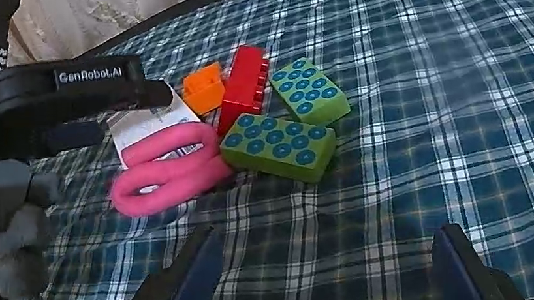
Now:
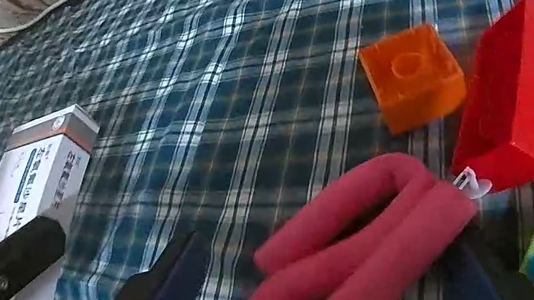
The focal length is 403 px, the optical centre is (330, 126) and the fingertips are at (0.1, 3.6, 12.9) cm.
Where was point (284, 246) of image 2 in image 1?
[136, 157]
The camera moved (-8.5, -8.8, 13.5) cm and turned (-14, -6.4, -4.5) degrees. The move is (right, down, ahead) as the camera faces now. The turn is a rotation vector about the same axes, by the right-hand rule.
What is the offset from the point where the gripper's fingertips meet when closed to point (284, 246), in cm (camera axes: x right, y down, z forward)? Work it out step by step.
In image 1: (136, 157)
Lens distortion: large, but it mostly cancels out here
Without the rotation = (136, 157) rotated by (14, 6.4, 4.5) degrees = (189, 45)
Parallax in y = 45 - 246 = -201 px
Pixels from centre = 45 - 126 = -81 px
Depth = (focal length * move down - pixels from centre * move ahead) / parallax = (403 * (-8.8) - (-81) * 13.5) / (-201) = (-3546.4 - (-1093.5)) / (-201) = -2452.9 / (-201) = 12.2 cm
Right of the camera ≈ -1.4 cm
Down from the camera ≈ 3.8 cm
Offset = (right, down, depth) - fingertips = (-1.4, 3.8, 12.2) - (0.1, 3.6, 12.9) = (-1.5, 0.2, -0.7) cm
Between the fingers? yes
